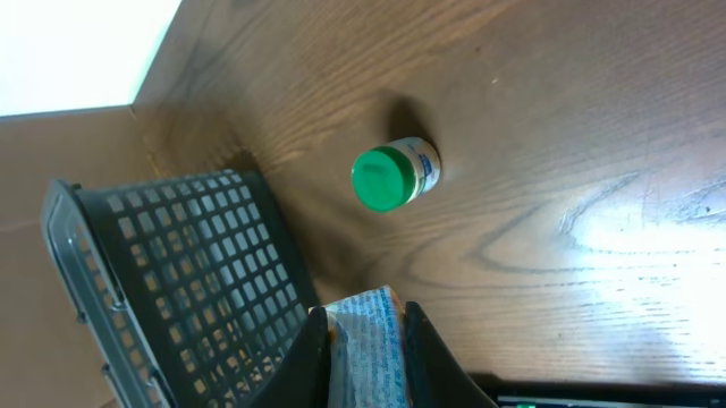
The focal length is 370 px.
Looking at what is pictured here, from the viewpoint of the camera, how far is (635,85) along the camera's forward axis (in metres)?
0.289

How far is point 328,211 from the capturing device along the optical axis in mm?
556

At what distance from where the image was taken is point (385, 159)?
361mm

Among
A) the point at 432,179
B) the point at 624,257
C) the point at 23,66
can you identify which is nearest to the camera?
the point at 624,257

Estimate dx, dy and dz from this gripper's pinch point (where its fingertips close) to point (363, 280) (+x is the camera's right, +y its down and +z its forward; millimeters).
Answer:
(6, 83, 462)

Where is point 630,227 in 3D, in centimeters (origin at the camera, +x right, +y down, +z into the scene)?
(23.7, 2.2, 31.9)

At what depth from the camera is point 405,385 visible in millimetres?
74

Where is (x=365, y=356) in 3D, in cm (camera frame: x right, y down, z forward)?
(0.1, 3.3, 7.8)

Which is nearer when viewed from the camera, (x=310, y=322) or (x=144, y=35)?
(x=310, y=322)

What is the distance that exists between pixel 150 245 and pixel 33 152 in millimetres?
489

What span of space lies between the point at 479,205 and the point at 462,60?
6.01 inches

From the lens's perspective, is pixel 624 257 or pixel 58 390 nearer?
pixel 624 257

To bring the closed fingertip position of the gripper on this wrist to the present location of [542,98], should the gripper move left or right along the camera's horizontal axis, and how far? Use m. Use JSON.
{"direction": "right", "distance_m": 0.167}

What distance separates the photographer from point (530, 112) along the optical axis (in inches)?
13.47

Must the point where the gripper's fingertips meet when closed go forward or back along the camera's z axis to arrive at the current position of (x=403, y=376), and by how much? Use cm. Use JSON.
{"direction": "back", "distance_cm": 2.0}

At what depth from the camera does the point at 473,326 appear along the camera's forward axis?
0.456 metres

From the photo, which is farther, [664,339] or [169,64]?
[169,64]

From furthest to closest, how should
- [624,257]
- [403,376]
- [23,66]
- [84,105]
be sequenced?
[84,105]
[23,66]
[624,257]
[403,376]

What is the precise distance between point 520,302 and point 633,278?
11.2 centimetres

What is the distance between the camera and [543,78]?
0.327 m

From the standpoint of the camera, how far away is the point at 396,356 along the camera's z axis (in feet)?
0.252

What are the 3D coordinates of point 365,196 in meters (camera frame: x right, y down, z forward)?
(0.007, -0.006, 0.389)

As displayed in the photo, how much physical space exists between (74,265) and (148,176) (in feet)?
1.055

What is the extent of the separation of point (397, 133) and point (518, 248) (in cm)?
18.8

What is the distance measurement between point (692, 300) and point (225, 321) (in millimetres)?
513

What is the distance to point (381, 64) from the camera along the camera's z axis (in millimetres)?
426

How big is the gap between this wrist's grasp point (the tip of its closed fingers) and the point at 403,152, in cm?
29.2
